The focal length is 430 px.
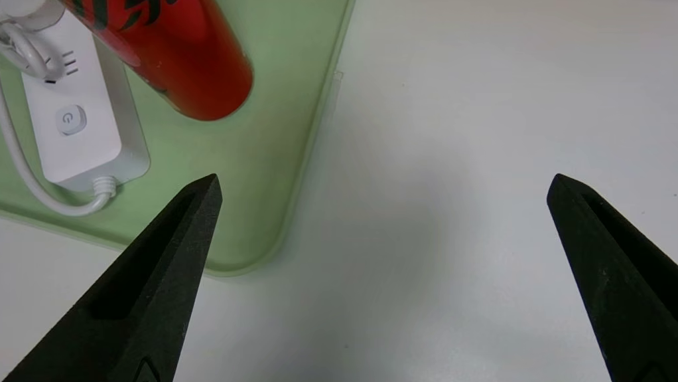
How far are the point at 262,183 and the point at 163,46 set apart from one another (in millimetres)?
92

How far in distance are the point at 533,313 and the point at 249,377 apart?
0.157 m

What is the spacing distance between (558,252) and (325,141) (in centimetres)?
14.6

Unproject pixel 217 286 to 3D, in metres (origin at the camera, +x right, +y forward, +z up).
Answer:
(-0.070, 0.248, -0.055)

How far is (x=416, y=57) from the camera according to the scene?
26.9cm

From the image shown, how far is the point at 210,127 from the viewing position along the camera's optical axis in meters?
0.270

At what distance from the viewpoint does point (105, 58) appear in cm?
26.5

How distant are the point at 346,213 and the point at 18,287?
0.676ft

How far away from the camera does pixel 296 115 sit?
0.872 ft

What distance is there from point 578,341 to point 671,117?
0.138 meters

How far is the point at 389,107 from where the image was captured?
0.862 ft

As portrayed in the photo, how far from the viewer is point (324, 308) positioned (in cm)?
23.7

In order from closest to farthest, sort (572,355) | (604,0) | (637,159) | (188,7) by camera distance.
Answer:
(188,7) < (572,355) < (637,159) < (604,0)

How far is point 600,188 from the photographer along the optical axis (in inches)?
9.32

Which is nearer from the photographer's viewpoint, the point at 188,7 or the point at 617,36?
the point at 188,7

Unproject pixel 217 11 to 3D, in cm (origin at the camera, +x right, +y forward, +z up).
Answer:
(-6.0, 21.6, 8.8)

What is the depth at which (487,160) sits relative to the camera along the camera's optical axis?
248mm

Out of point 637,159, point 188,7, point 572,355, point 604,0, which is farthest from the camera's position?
point 604,0

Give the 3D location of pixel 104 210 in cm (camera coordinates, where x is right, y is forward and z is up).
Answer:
(-14.4, 26.5, -1.2)

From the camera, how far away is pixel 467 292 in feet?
0.758

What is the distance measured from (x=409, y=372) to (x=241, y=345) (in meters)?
0.093

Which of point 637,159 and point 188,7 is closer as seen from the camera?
point 188,7

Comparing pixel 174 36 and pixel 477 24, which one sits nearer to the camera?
pixel 174 36
